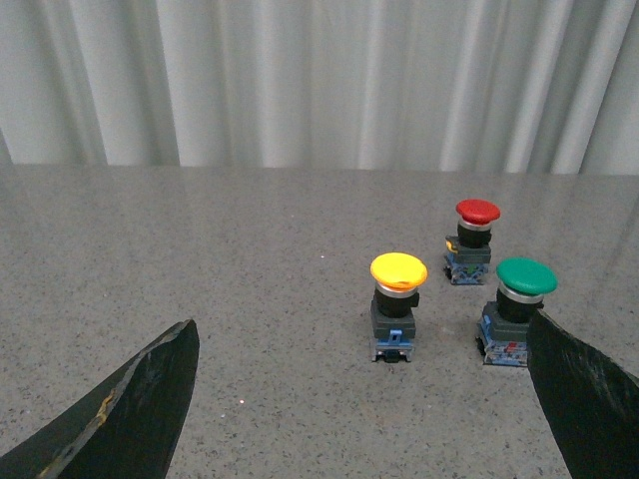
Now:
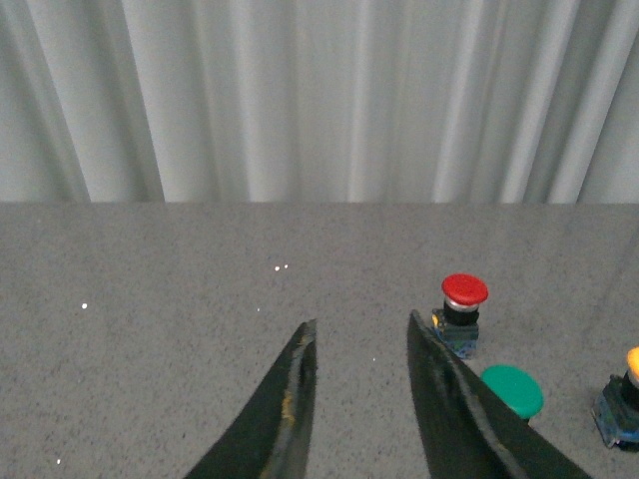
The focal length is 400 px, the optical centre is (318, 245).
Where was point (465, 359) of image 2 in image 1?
[477, 285]
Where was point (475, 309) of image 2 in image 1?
[488, 229]
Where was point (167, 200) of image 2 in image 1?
[182, 164]
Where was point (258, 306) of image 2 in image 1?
[275, 243]
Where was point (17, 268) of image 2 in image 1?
[40, 213]
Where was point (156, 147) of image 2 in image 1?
[175, 109]
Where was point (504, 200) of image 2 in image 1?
[509, 170]
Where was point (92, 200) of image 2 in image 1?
[109, 163]
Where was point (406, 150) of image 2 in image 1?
[416, 117]
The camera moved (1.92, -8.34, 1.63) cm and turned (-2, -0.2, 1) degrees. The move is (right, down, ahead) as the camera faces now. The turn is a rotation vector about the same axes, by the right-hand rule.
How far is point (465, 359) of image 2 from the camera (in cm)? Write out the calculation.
In image 1: (477, 285)
Lens distortion: small
Without the rotation = (477, 285) rotated by (2, 0.2, -1) degrees = (479, 268)
Shift in y = 268 - 359 = -91 px
Pixels from centre = 268 - 245 = 23 px
Depth = (focal length × move down - pixels from centre × move ahead) / shift = (400 × (-8.34) - 23 × 1.63) / (-91) = (-3336 - 37.49) / (-91) = -3373.49 / (-91) = 37.1 cm
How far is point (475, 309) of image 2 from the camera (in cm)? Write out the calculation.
In image 1: (488, 229)
Lens distortion: small
Without the rotation = (488, 229) rotated by (2, 0.2, -1) degrees = (490, 212)
Shift in y = 212 - 309 = -97 px
Pixels from centre = 212 - 245 = -33 px
Depth = (focal length × move down - pixels from centre × move ahead) / shift = (400 × (-8.34) - (-33) × 1.63) / (-97) = (-3336 - (-53.79)) / (-97) = -3282.21 / (-97) = 33.8 cm
